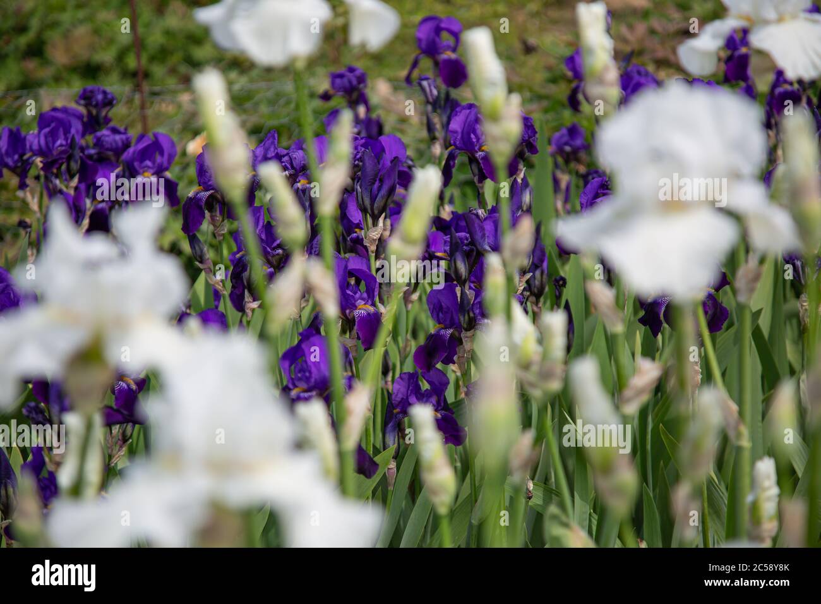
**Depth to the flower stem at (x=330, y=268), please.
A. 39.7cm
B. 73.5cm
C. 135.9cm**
B. 73.5cm

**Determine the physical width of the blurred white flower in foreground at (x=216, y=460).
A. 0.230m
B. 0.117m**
B. 0.117m

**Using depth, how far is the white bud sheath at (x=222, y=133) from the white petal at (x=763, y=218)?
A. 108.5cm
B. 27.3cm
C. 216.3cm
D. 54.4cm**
B. 27.3cm

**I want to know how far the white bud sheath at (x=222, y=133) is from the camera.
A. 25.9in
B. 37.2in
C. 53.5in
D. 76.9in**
A. 25.9in

